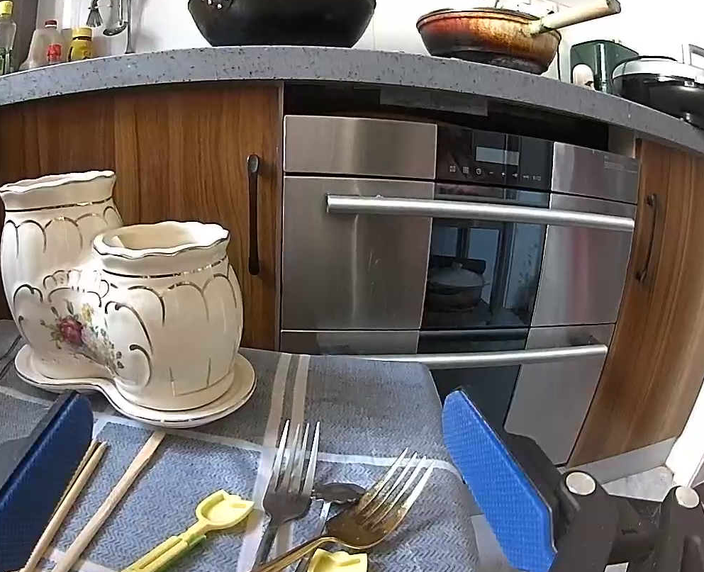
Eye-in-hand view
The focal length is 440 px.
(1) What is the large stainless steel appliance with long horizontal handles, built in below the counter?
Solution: A built-in kitchen appliance, like an oven
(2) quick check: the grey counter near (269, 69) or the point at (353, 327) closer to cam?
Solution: grey counter near (269, 69)
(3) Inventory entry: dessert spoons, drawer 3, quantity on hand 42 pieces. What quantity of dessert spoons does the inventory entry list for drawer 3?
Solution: 42 pieces
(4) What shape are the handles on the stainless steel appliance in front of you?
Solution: Long, straight horizontal bars
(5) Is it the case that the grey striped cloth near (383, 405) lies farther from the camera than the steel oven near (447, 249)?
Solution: No.
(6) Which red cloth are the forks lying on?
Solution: The cloth is blue-grey, not red
